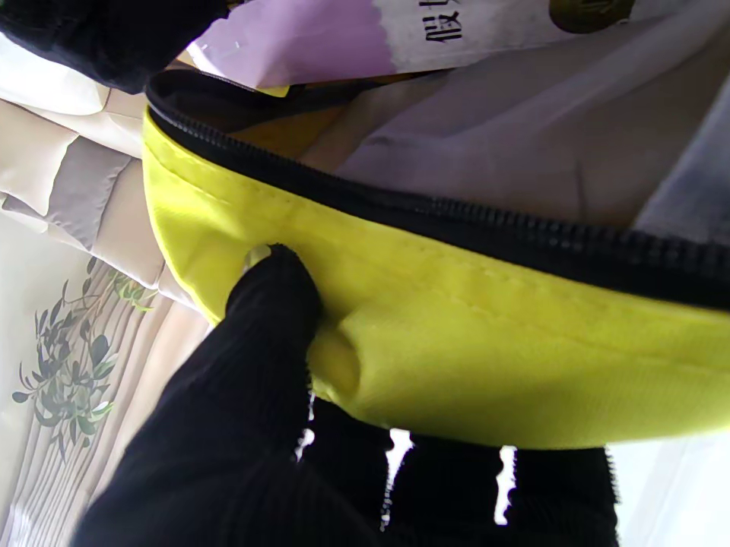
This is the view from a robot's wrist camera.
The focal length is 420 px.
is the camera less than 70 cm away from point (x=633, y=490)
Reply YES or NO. YES
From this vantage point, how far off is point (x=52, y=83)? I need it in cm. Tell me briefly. Measured from the camera, point (x=52, y=83) is 76.3 cm away.
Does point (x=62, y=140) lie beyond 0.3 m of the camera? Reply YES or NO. YES
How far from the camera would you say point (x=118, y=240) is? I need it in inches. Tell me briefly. From the lens, point (x=118, y=240) is about 28.2 in away.
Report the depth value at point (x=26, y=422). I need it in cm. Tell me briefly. From the lens, point (x=26, y=422) is about 65.1 cm away.
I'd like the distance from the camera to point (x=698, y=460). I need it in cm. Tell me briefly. Measured from the camera, point (x=698, y=460) is 46.1 cm away.
